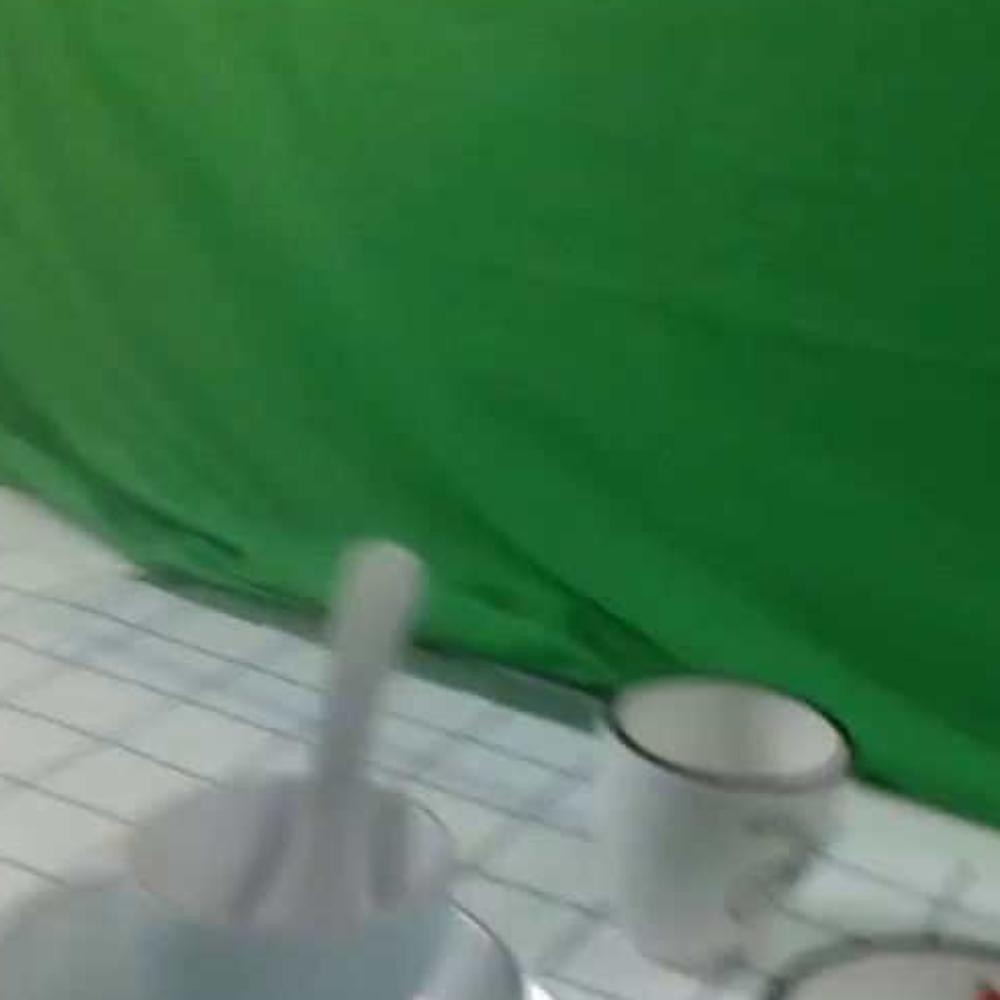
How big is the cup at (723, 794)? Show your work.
Actual size ≈ 8.8 cm
Edges: (714, 962), (730, 682)
Apparent size = sqrt((730 - 714)^2 + (962 - 682)^2) = 280 px
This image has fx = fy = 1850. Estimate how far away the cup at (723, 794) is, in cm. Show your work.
Depth = focal length * actual size / apparent size = 1850 * 8.8 / 280 = 58.1 cm
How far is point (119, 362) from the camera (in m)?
0.809
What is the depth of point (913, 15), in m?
0.648
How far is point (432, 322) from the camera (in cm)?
74.8
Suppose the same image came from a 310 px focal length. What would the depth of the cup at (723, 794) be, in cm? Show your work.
Depth = focal length * actual size / apparent size = 310 * 8.8 / 280 = 9.7 cm
